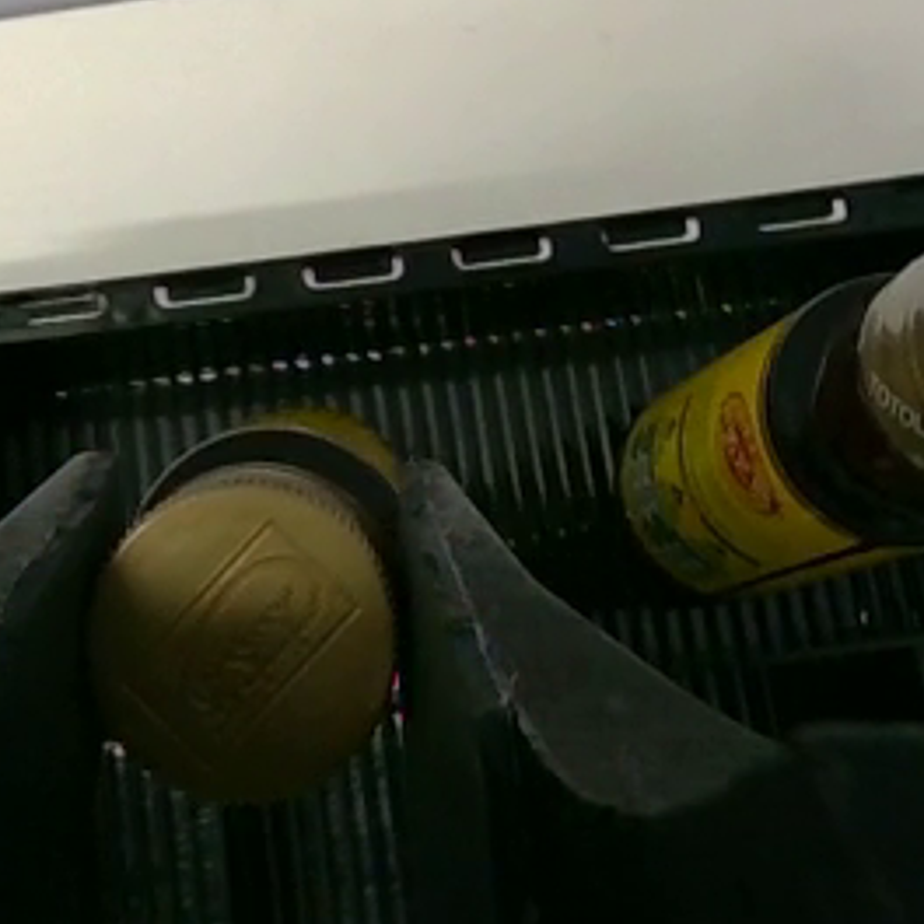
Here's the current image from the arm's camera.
Side to side, the width of the tan-capped bottle is about 0.9in.
The tan-capped bottle lies at roughly 4.1in from the camera.
